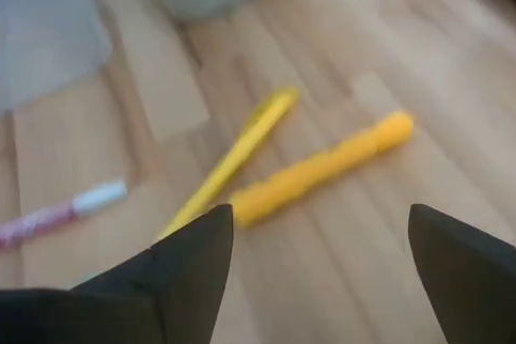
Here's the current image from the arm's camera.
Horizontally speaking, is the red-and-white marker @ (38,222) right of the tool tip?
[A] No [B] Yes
A
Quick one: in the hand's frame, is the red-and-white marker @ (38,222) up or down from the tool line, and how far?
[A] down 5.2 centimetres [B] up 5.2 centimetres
A
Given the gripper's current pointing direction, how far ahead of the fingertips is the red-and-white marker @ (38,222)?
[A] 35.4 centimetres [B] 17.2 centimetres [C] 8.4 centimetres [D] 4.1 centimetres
C
